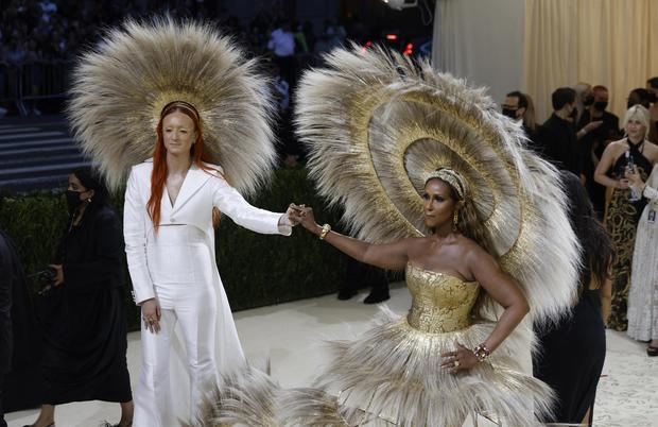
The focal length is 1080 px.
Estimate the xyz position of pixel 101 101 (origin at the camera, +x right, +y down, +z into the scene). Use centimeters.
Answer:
(-112, -55, 532)

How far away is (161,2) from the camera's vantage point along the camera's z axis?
557 inches

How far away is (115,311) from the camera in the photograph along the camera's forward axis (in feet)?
19.0

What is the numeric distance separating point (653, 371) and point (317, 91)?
3.92 meters

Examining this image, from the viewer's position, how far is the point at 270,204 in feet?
28.6

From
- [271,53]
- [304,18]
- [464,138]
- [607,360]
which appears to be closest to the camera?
[464,138]

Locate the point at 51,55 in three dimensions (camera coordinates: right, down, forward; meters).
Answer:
(-3.30, -1.88, 12.87)

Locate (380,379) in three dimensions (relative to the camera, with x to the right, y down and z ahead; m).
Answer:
(0.20, 0.63, 4.13)

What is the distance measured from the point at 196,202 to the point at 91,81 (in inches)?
34.7

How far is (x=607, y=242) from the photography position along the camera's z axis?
478cm

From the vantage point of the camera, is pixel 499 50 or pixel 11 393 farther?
pixel 499 50

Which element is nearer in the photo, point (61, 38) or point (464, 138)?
point (464, 138)

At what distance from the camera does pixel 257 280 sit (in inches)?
344

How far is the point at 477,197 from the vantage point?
420cm

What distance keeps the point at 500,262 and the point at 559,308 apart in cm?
36

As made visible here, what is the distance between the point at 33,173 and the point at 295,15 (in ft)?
20.6

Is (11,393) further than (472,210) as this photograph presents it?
Yes

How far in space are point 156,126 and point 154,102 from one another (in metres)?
0.12

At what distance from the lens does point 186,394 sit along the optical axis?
17.1ft

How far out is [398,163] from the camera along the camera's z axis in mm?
4406

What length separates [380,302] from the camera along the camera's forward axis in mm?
8922

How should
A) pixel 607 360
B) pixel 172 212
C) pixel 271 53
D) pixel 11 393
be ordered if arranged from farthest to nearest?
pixel 271 53, pixel 607 360, pixel 11 393, pixel 172 212

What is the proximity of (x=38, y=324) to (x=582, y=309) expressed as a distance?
2.78 metres
